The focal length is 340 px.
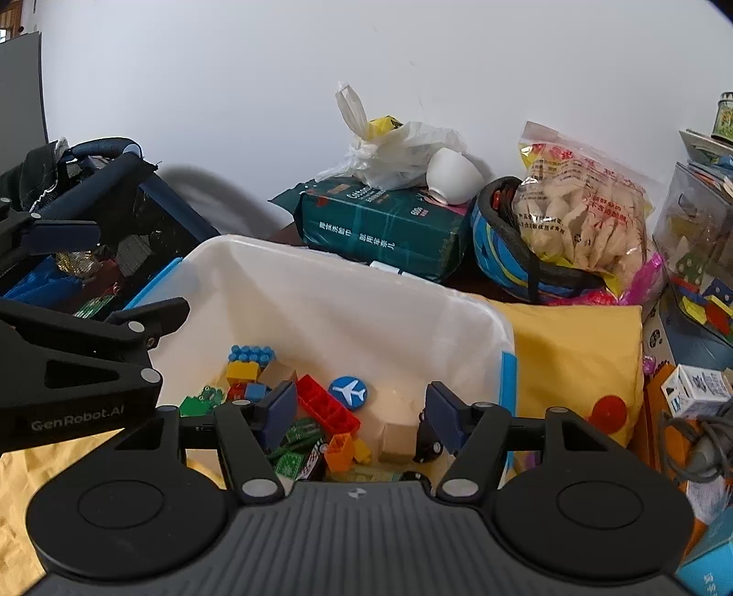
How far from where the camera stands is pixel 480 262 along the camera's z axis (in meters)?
0.482

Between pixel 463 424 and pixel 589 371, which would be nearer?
pixel 463 424

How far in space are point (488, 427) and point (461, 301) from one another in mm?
171

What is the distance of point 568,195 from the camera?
38.1 cm

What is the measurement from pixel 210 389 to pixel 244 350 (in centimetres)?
5.4

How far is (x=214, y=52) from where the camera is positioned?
0.568 metres

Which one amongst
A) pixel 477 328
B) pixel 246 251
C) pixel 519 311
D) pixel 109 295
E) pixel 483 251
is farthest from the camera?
pixel 109 295

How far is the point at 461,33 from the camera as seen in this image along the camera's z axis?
1.308 feet

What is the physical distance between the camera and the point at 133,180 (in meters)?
0.490

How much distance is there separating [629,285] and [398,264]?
0.331 metres

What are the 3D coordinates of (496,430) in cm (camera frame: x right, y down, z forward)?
(3.3, 3.1, 7.8)

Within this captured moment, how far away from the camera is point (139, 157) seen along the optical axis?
51.0 centimetres

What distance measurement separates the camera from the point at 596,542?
3.6 cm

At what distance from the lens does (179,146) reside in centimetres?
79.2

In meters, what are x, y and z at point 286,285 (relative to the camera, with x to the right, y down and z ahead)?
(-0.067, -0.020, 0.287)

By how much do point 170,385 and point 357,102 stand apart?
0.373 metres

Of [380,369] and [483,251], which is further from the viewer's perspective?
[483,251]

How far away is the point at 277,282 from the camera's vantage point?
11.32 inches

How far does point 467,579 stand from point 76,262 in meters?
0.926

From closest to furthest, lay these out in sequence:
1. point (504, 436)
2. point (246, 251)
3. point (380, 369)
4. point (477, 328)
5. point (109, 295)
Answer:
1. point (504, 436)
2. point (477, 328)
3. point (246, 251)
4. point (380, 369)
5. point (109, 295)

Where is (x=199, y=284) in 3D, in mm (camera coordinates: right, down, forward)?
(-141, -21, 269)

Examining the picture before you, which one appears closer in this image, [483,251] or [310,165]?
[483,251]

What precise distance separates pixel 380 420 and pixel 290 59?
0.662 meters
